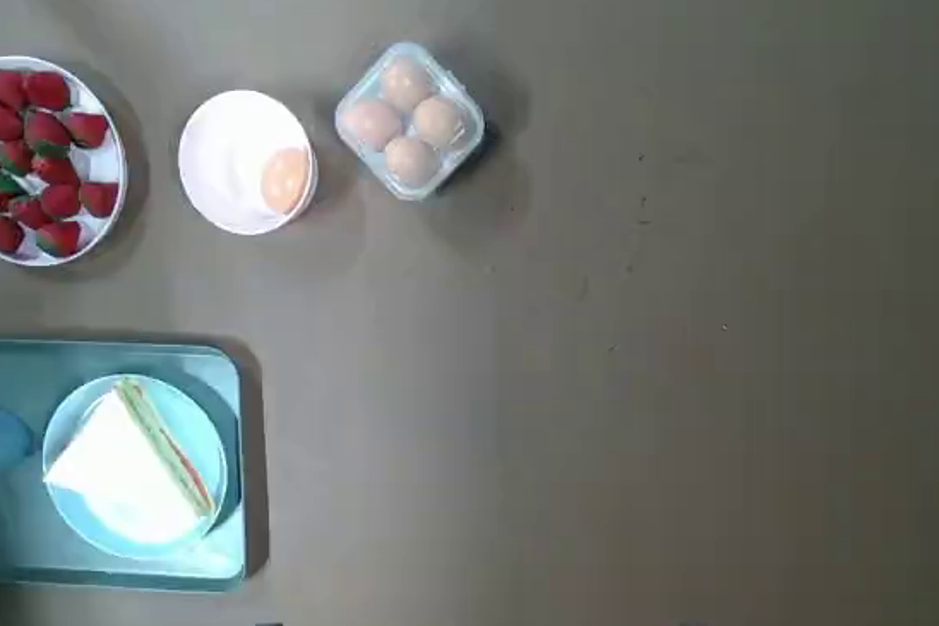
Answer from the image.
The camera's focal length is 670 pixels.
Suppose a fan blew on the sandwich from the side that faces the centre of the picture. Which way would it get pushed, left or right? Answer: Left
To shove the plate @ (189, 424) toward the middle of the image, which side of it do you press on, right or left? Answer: Left
